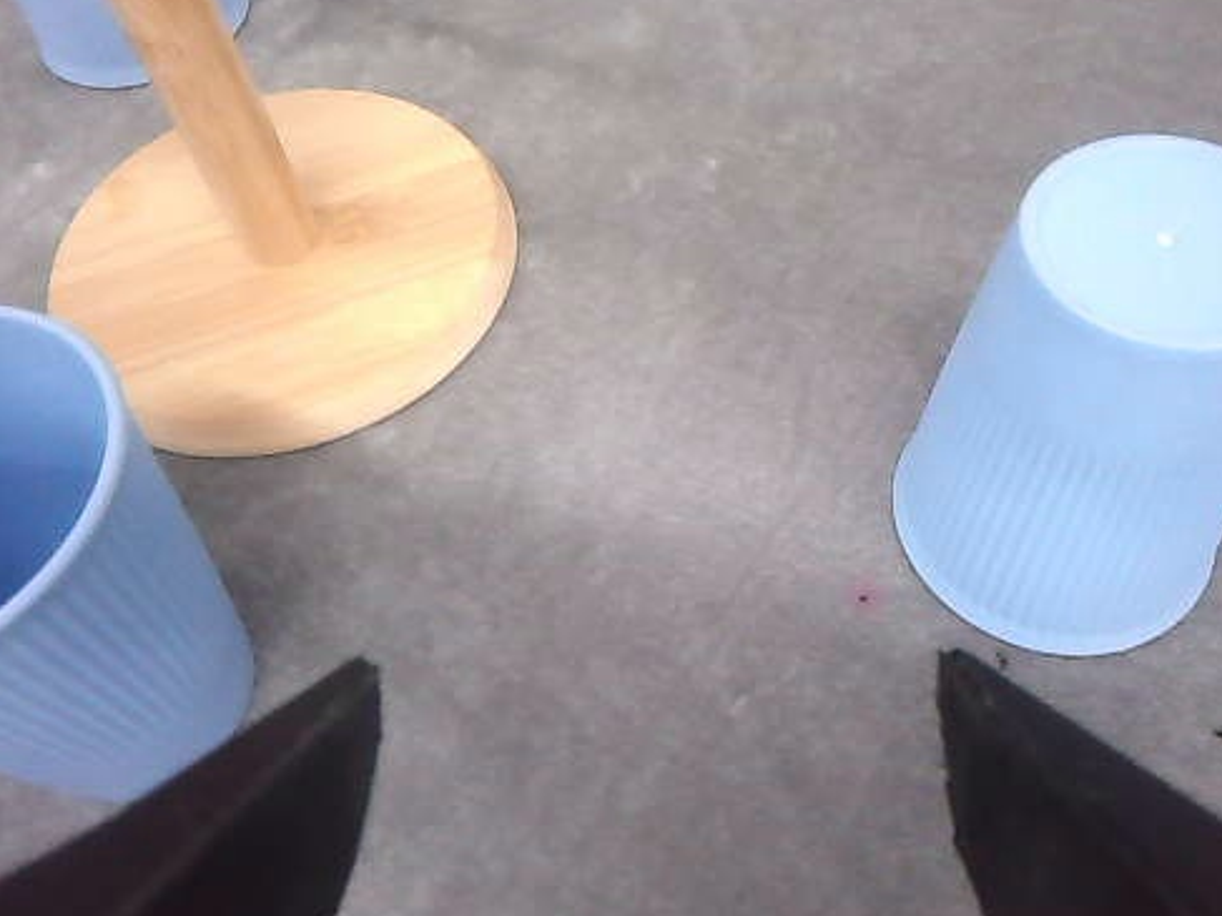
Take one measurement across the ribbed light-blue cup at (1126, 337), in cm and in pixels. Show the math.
Physical span ≈ 12.7 cm
Opposite edges: (1007, 638), (1204, 144)
Span in pixels = √((1204 - 1007)² + (638 - 144)²) = 532 px
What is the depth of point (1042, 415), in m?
0.24
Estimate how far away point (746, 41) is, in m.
0.43
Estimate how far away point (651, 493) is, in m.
0.33
